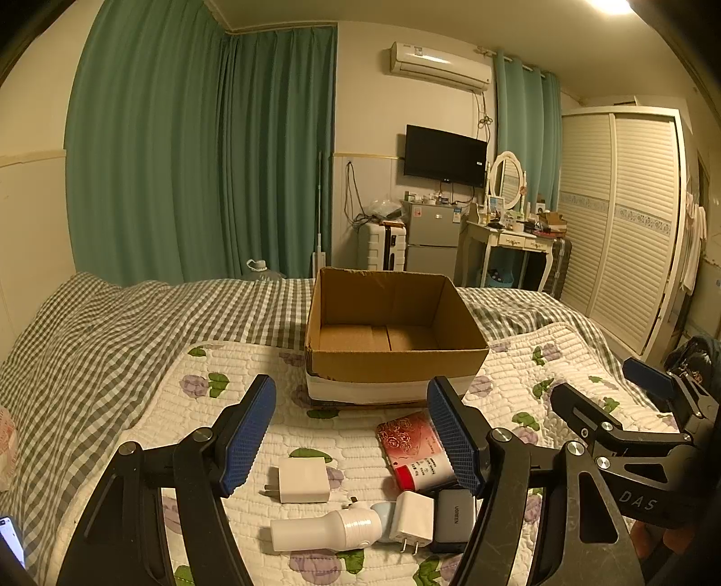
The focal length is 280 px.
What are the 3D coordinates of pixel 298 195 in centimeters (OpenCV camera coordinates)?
(-41.4, -91.3, 208.6)

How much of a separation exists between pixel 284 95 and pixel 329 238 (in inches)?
50.53

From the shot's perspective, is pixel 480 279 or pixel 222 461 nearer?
pixel 222 461

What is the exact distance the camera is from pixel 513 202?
2.002 meters

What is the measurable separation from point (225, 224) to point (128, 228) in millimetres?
1181

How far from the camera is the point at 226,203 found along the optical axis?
6.443 ft

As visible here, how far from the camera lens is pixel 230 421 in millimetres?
82

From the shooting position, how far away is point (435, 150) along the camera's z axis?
6.083ft

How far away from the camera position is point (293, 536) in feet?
0.561

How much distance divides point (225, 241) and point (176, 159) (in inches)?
37.59

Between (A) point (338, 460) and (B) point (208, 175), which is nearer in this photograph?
(A) point (338, 460)

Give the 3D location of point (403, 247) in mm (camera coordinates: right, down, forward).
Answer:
(371, -414, 1834)

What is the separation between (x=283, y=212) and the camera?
209.7 cm

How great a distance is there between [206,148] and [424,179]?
5.540 ft

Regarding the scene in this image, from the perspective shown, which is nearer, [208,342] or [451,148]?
[208,342]

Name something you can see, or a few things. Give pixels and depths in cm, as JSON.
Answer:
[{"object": "cardboard box", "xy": [391, 334], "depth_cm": 47.0}, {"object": "checked blanket", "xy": [113, 323], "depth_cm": 39.8}]

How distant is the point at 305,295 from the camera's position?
0.561 m

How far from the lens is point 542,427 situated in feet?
0.972
